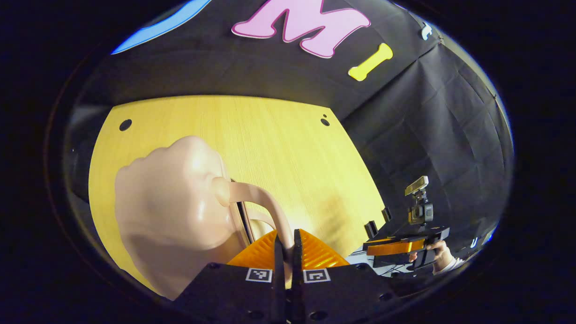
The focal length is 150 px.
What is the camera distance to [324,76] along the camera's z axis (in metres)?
0.456

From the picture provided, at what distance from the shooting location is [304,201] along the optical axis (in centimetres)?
48.2

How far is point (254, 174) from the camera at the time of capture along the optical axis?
45.4 cm

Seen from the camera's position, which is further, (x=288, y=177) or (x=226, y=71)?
(x=288, y=177)

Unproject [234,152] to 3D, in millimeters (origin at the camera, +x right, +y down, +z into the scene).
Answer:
(-171, -35, 458)

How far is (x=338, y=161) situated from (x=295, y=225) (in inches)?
15.45

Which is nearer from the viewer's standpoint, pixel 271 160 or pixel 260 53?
pixel 260 53

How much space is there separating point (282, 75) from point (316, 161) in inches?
15.36

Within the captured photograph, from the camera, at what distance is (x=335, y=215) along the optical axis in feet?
1.669

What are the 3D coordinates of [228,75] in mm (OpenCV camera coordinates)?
(-173, -286, 342)

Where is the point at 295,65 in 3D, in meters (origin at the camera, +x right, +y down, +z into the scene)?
(0.024, -0.341, 0.378)

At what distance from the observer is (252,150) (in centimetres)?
49.2

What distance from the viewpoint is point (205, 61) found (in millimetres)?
259

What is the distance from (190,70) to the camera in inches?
10.34

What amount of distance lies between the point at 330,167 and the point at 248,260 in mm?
581

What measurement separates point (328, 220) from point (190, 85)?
2.227ft

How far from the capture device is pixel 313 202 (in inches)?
19.51

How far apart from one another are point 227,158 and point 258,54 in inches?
14.24

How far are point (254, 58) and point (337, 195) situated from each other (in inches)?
23.92

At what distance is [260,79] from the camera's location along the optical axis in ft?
1.327

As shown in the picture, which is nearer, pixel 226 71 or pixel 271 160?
pixel 226 71
